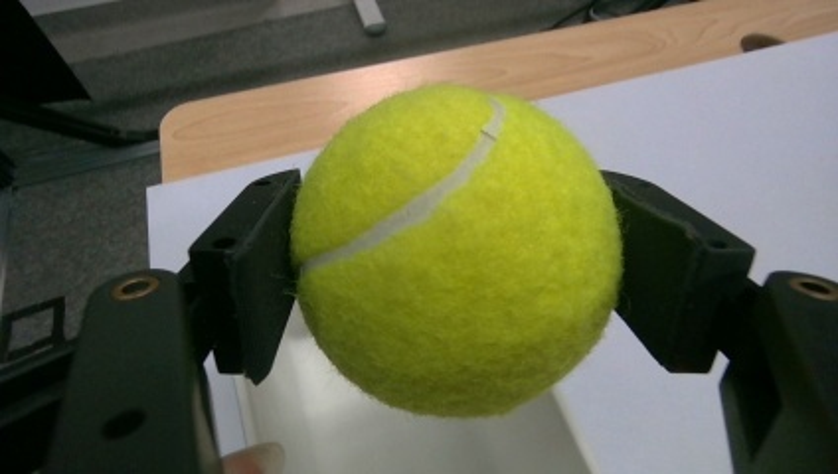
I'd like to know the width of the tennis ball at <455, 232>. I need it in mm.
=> 67 mm
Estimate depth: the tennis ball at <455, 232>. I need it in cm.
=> 7.3 cm
